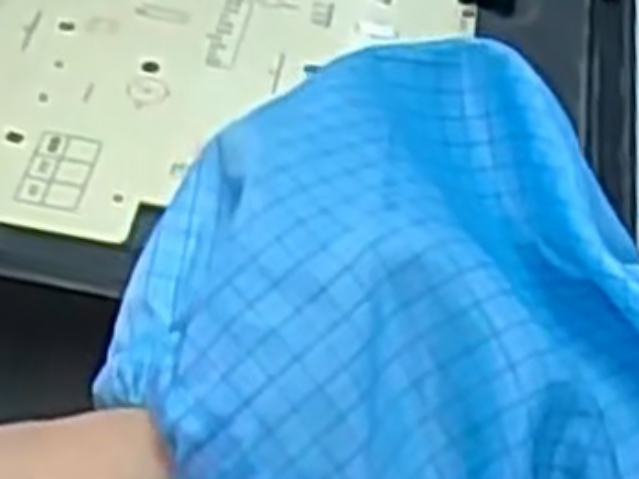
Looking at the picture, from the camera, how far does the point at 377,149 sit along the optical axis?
10.94 inches

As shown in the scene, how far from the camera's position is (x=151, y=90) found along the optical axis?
0.449 meters

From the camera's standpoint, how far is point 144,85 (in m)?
0.451

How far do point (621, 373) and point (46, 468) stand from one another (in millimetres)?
102

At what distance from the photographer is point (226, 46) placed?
470 mm

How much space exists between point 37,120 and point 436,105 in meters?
0.179

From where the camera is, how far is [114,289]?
0.384 meters

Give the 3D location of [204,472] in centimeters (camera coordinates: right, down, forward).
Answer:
(-1.7, 3.5, 21.9)

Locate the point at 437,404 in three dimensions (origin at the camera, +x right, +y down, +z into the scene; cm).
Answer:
(1.9, 2.6, 23.0)

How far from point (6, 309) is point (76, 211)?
0.037 m

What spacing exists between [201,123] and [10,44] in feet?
0.230

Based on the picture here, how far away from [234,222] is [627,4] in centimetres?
26.6

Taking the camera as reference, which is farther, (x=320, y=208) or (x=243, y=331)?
(x=320, y=208)

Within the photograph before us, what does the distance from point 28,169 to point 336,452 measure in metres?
0.223

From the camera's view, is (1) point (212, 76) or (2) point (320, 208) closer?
(2) point (320, 208)

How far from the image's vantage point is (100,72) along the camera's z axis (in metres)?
0.452

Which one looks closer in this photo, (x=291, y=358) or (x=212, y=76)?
(x=291, y=358)

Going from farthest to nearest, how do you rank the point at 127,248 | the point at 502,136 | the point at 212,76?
1. the point at 212,76
2. the point at 127,248
3. the point at 502,136

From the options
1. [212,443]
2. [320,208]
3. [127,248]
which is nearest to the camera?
[212,443]

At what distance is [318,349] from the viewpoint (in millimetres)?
222

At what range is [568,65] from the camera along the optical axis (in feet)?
1.578

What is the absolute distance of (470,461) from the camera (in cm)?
22.9

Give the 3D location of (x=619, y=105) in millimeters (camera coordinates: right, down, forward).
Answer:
(94, -42, 460)
